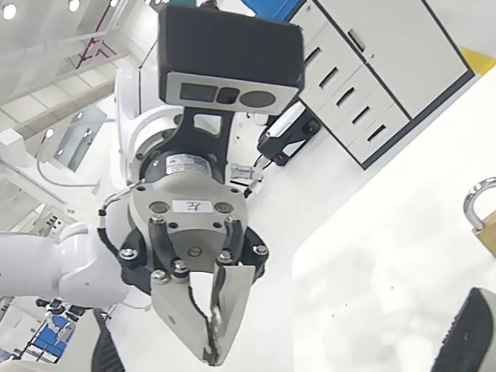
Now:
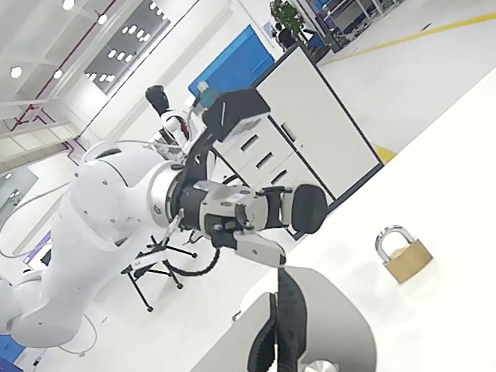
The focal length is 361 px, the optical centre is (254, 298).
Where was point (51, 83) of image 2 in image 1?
[108, 12]
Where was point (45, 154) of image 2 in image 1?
[111, 89]
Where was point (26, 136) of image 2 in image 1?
[91, 72]
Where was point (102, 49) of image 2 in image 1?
out of view
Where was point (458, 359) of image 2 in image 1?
out of view
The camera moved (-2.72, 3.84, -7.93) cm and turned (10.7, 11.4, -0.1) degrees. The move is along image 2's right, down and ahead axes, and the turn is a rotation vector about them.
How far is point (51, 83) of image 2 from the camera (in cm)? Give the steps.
In image 1: (108, 12)
Lens distortion: too large to triangulate
Depth by eye ≈ 532.1 cm
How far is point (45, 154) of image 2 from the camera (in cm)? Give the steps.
In image 1: (111, 89)
Lens distortion: too large to triangulate
Depth by eye ≈ 530.4 cm
